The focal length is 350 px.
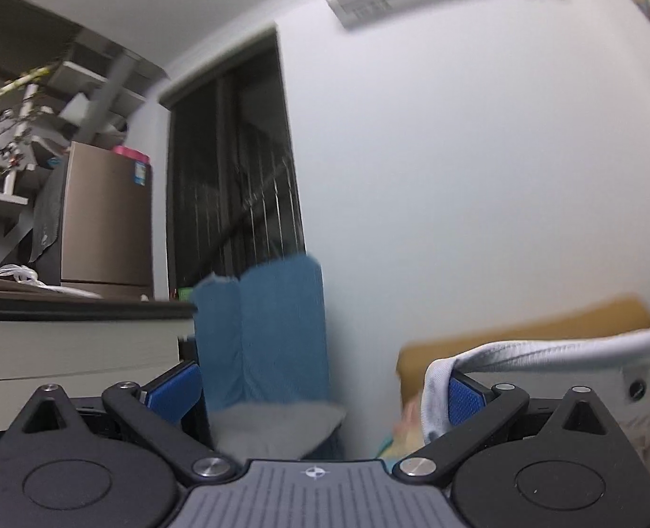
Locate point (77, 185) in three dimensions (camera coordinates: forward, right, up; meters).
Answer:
(1.500, -1.301, 0.434)

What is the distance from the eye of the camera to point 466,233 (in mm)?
1110

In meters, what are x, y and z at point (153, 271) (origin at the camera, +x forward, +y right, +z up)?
(1.846, -0.974, -0.036)

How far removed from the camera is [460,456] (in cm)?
6.2

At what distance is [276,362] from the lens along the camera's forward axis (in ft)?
3.72

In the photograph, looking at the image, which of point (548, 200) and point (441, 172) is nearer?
point (548, 200)

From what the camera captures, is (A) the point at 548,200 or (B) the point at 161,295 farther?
(B) the point at 161,295

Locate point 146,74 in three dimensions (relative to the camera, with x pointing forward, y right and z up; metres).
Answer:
(1.927, -1.198, 1.300)

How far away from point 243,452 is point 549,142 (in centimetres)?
131.7

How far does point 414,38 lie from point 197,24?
1.27 meters

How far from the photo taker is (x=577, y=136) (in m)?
0.95

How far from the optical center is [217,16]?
1.62 m

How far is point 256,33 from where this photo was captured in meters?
1.65

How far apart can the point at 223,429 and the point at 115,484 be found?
84.5 cm

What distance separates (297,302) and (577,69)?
1.40 m

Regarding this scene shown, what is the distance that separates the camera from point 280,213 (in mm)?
1582

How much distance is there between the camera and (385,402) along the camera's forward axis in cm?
114.4

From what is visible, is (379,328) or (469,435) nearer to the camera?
(469,435)

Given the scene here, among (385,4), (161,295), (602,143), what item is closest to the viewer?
(602,143)

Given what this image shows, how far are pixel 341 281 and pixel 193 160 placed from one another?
4.096 feet

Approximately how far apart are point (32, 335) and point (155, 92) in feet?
7.28

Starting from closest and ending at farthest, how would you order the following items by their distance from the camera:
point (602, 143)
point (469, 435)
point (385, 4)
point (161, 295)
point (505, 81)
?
point (469, 435) < point (602, 143) < point (505, 81) < point (385, 4) < point (161, 295)

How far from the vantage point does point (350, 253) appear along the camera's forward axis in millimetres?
1297
